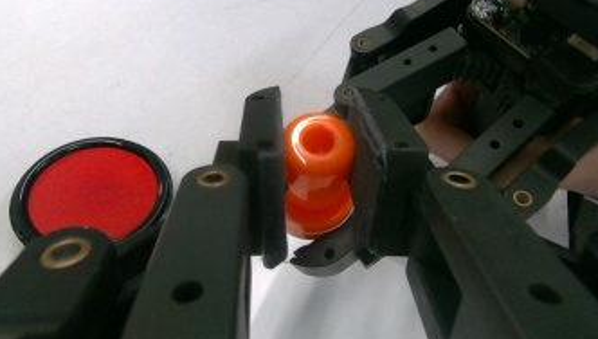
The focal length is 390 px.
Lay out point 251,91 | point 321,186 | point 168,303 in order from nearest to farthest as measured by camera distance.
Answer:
point 168,303 < point 321,186 < point 251,91

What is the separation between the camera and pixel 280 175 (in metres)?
0.081

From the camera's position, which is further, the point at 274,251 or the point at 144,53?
the point at 144,53

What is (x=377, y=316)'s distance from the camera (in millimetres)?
182

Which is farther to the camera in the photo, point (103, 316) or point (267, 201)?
point (267, 201)

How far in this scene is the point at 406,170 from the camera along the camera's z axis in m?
0.081

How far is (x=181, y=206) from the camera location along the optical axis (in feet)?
0.220

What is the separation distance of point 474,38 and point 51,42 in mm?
256

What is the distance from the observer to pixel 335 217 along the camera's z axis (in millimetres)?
108

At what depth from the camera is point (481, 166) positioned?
11.8 cm

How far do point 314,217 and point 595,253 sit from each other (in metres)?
0.062

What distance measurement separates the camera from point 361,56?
5.63 inches

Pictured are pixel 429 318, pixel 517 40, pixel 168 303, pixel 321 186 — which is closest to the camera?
pixel 168 303

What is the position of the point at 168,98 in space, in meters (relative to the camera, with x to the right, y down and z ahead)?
(-0.082, -0.045, 0.242)

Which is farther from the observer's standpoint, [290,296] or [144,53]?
[144,53]

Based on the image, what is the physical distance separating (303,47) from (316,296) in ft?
0.652

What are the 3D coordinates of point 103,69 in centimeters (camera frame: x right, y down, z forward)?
(-12.6, -6.4, 24.6)

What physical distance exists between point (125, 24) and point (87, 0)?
0.041m

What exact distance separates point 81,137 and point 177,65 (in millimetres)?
83

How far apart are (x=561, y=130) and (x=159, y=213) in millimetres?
160

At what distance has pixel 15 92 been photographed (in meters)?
0.219

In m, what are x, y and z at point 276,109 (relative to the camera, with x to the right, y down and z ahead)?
(-0.006, -0.015, 0.095)

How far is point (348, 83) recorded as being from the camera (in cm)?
13.9
